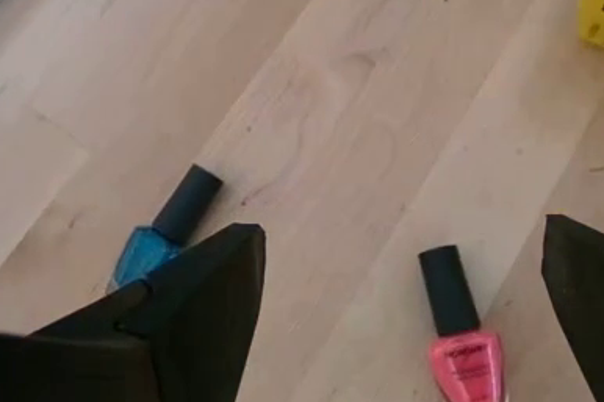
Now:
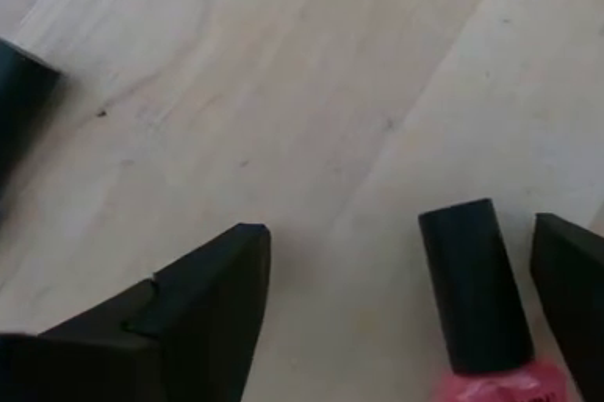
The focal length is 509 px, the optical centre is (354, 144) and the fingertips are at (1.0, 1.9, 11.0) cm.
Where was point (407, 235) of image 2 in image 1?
[413, 269]
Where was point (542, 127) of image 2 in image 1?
[486, 207]
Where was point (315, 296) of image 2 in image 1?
[363, 308]
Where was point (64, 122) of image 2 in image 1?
[224, 208]
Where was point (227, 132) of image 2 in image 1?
[313, 213]
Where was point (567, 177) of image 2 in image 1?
[500, 234]
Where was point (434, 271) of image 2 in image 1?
[427, 287]
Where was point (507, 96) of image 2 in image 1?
[467, 190]
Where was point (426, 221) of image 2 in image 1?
[421, 257]
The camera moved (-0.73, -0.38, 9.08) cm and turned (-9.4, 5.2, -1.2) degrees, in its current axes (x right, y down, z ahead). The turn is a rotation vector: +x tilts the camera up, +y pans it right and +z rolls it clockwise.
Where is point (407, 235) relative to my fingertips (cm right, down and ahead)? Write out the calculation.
Match in image 1: (413, 269)
Lens distortion: small
Corrected for the turn = (413, 269) rotated by (9.4, -5.2, 1.2) degrees = (364, 183)
Disparity in y = 183 − 235 = -52 px
Pixels from centre = 183 − 144 = 39 px
Depth = (focal length × move down − pixels from centre × move ahead) / disparity = (509 × (-0.38) − 39 × 9.08) / (-52) = (-193.42 − 354.12) / (-52) = -547.54 / (-52) = 10.5 cm
Right of the camera = (x − centre x) × depth / focal length = (407 − 354) × 10.5 / 509 = 1.1 cm
Down from the camera = (y − centre y) × depth / focal length = (235 − 144) × 10.5 / 509 = 1.9 cm
From the fingertips = (right, down, depth) − fingertips = (1.1, 1.9, 10.5) − (1.0, 1.9, 11.0) = (0.1, 0.0, -0.5) cm
Between the fingers? yes
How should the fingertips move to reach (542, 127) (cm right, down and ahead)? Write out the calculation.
Match in image 1: (486, 207)
Lens distortion: small
Corrected for the turn = (486, 207) rotated by (9.4, -5.2, 1.2) degrees = (436, 125)
Disparity in x = 436 − 542 = -106 px
Pixels from centre = 436 − 354 = 82 px
Depth = (focal length × move right − pixels from centre × move ahead) / disparity = (509 × (-0.73) − 82 × 9.08) / (-106) = (-371.57 − 744.56) / (-106) = -1116.13 / (-106) = 10.5 cm
Right of the camera = (x − centre x) × depth / focal length = (542 − 354) × 10.5 / 509 = 3.9 cm
Down from the camera = (y − centre y) × depth / focal length = (127 − 144) × 10.5 / 509 = -0.4 cm
From the fingertips = (right, down, depth) − fingertips = (3.9, -0.4, 10.5) − (1.0, 1.9, 11.0) = (2.9, -2.3, -0.5) cm
Between the fingers? no
